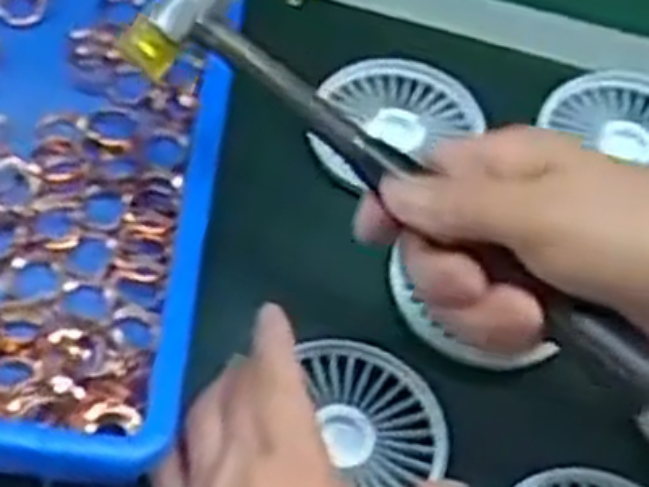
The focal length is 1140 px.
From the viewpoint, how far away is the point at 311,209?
1.917ft

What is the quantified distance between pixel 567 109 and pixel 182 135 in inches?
8.08

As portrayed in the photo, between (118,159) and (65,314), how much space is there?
0.090 meters

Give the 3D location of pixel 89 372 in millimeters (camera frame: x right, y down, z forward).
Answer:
(-104, 57, 498)

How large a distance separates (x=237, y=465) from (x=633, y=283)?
0.531 ft

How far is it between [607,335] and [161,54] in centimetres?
19.6

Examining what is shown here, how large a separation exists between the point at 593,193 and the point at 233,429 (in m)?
0.165

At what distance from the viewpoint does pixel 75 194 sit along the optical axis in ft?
1.789

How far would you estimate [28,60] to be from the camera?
587 mm

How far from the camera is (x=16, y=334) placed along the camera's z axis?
0.497 m

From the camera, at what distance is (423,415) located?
0.512 metres

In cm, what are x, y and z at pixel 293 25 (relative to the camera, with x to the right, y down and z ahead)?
(-1.9, -12.6, 66.1)

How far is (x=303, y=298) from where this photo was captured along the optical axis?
2.018 ft

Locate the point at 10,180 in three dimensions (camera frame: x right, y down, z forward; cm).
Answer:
(-15.2, -3.1, 54.1)

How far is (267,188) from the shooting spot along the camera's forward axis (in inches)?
22.83

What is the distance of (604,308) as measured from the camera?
0.399 m

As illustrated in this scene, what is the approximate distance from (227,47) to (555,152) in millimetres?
133

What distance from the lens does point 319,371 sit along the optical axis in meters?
0.523
